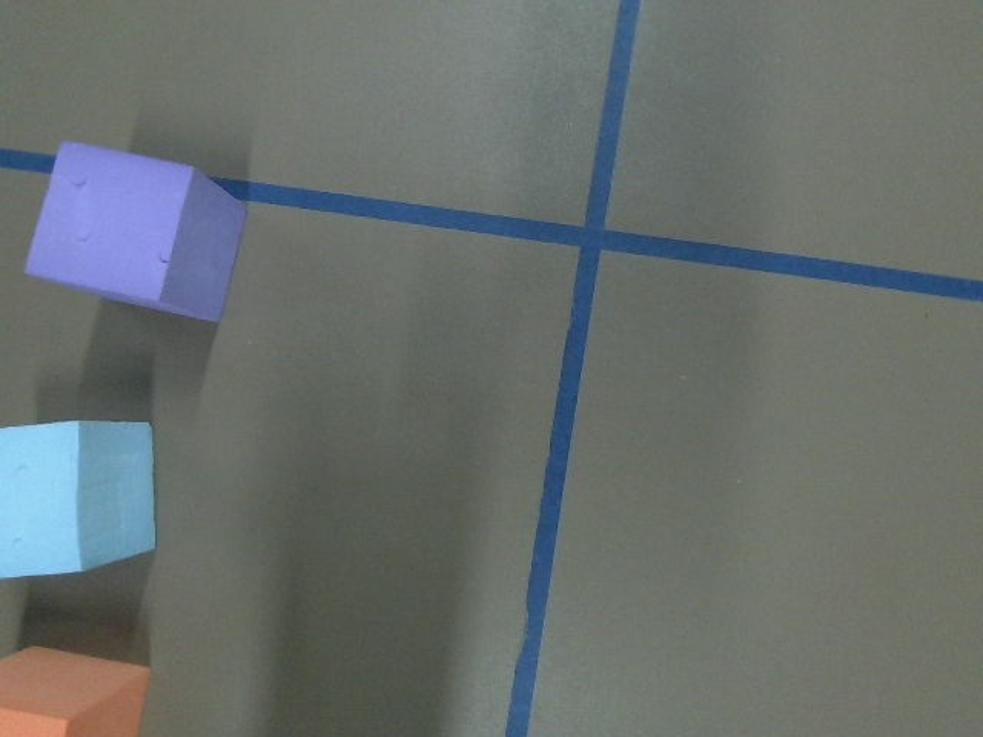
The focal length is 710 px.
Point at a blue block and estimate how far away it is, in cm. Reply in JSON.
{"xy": [77, 479], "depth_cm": 29.2}
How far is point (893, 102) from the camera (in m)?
0.352
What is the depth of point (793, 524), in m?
0.335
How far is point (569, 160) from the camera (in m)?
0.356
